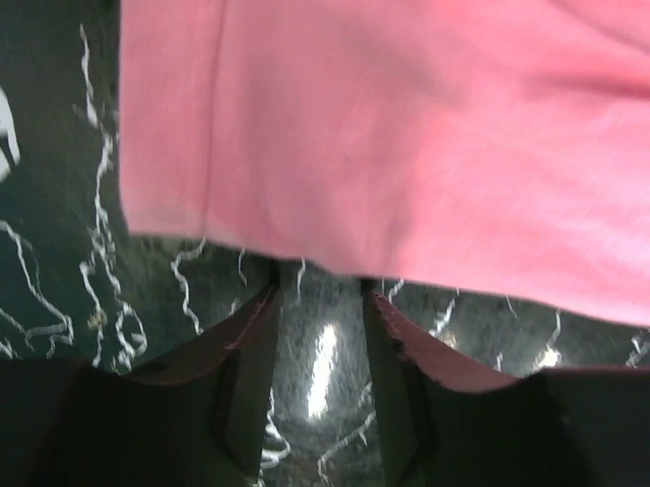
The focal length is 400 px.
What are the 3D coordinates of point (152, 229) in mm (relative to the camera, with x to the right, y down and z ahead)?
(-60, -6, 137)

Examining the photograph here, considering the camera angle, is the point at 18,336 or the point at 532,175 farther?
the point at 18,336

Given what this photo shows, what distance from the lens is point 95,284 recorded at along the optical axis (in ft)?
0.487

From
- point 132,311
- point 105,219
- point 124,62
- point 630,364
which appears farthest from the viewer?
point 630,364

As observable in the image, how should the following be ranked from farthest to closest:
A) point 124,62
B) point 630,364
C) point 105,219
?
point 630,364, point 105,219, point 124,62

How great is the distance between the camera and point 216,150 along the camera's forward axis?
120mm

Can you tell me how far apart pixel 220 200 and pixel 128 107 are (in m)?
0.038

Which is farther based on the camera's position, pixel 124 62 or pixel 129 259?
pixel 129 259

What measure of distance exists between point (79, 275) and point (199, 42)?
0.320 feet

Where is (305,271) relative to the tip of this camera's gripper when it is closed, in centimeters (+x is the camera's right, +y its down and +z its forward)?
(-0.6, -1.0, 0.0)

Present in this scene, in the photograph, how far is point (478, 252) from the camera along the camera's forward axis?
0.471 ft

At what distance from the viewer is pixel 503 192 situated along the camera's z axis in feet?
0.419

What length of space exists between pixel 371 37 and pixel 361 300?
0.309 feet

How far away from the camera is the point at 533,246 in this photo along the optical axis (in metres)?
0.143

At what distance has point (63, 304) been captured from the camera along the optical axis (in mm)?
153

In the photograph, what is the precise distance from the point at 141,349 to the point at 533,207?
16.2cm

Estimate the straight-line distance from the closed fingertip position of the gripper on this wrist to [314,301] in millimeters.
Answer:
9

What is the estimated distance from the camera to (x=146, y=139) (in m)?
0.119

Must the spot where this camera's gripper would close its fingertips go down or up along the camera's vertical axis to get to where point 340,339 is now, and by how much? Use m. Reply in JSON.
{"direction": "down", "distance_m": 0.020}

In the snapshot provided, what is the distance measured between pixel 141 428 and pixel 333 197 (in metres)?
0.095

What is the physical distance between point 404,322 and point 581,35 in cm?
8.9

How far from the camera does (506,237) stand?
0.140m

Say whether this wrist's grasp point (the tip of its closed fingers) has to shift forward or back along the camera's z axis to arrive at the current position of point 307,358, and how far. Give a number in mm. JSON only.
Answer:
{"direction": "forward", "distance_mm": 24}

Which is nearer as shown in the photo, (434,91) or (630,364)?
(434,91)

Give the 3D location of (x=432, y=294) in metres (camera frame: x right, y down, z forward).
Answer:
(0.042, 0.019, 0.158)

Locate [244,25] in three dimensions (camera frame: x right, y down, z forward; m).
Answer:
(-0.021, -0.057, 0.101)

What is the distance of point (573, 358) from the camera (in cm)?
18.1
